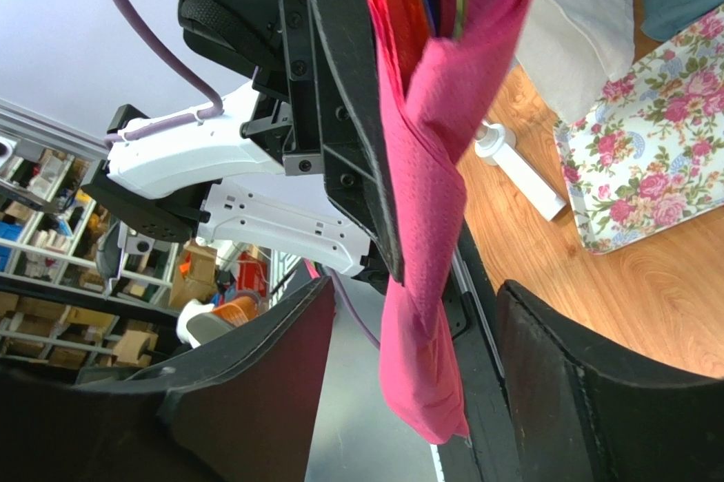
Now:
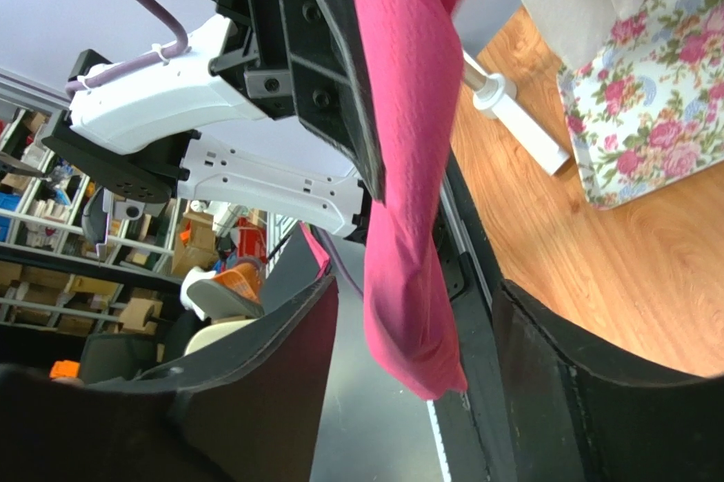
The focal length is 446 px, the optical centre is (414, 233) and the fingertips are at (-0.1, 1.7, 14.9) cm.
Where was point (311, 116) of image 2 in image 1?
[337, 194]
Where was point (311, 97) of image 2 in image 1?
[338, 178]
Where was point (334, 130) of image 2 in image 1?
[358, 210]
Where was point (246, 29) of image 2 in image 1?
[275, 100]
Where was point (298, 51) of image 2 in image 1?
[330, 143]
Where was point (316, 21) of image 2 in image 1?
[345, 120]
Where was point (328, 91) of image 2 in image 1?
[354, 175]
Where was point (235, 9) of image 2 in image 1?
[269, 87]
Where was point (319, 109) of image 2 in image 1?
[344, 187]
